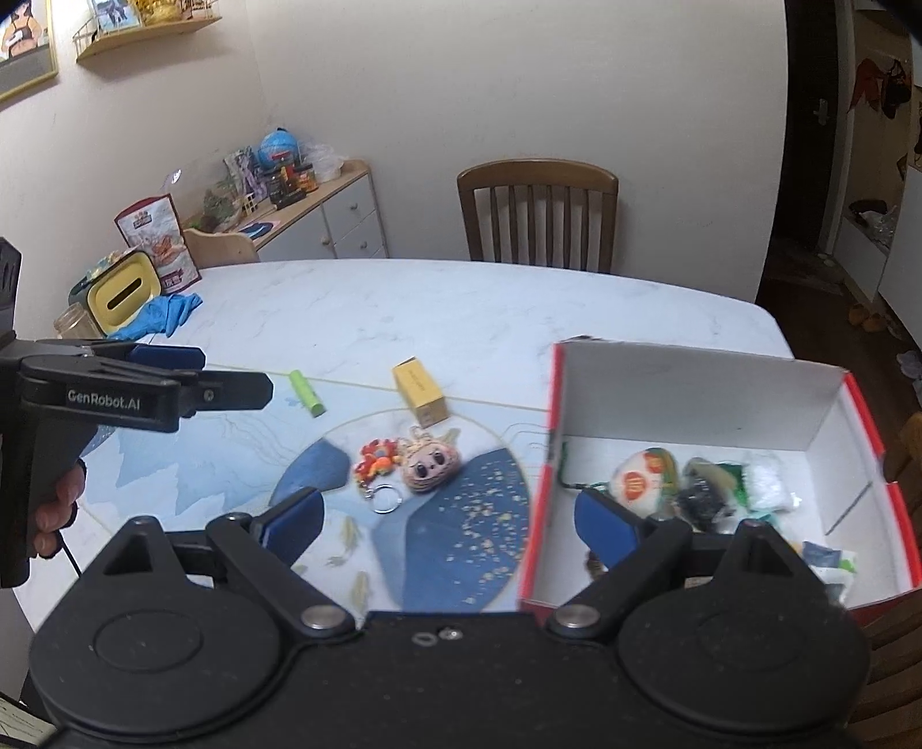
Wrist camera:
The blue glove, when compared with the green tube in the photo, sits on the left.
With the yellow box located at <420, 390> as the reference, the blue glove lies to the left in the picture.
Toward the red keychain toy, the yellow container located at <120, 297> must move in the image in this vertical direction: down.
Horizontal move in the image needed to bring the yellow box located at <420, 390> to the yellow container located at <120, 297>: left.
the blue glove is the destination; in depth from the camera, the red keychain toy goes farther
